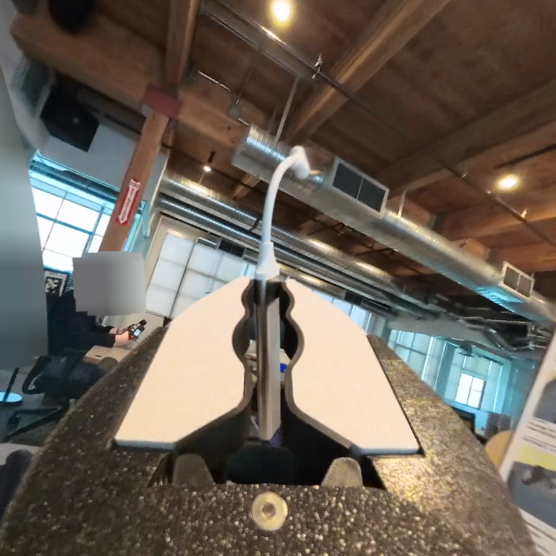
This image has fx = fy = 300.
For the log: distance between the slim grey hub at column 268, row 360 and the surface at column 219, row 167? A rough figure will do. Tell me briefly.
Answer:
Looks like 5139 millimeters.
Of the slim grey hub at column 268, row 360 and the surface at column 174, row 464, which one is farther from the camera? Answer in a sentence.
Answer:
The slim grey hub at column 268, row 360 is the more distant one.
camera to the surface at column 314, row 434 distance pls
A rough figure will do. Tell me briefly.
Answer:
Looks like 67 millimeters.
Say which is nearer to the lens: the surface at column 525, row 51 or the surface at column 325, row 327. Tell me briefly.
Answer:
The nearer one is the surface at column 325, row 327.
